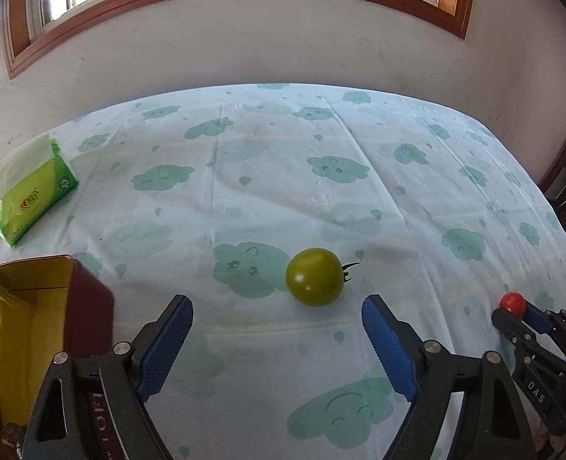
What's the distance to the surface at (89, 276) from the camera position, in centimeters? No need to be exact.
12 centimeters

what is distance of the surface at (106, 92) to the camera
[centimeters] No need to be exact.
49 centimeters

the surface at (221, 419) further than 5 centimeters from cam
yep

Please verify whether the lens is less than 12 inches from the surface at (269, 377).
yep

